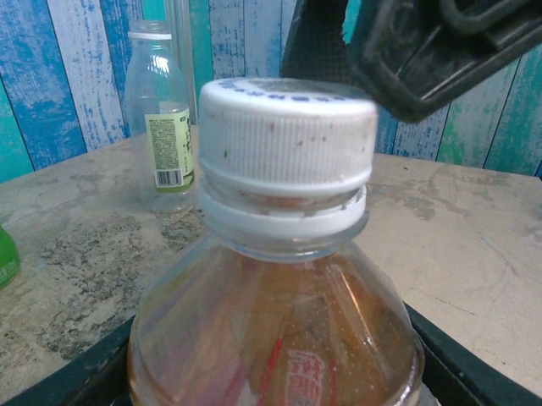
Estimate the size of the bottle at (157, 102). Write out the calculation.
True size: about 19.8 cm
Opposite edges: (149, 20), (168, 211)
Size in the image = sqrt((168 - 149)^2 + (211 - 20)^2) = 192 px
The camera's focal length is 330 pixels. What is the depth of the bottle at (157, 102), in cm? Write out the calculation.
Depth = focal length * true size / size in the image = 330 * 19.8 / 192 = 34.0 cm
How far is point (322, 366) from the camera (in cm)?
5.6
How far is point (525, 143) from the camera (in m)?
0.557
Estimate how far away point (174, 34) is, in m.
0.705
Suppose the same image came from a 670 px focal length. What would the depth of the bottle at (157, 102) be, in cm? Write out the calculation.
Depth = focal length * true size / size in the image = 670 * 19.8 / 192 = 69.1 cm
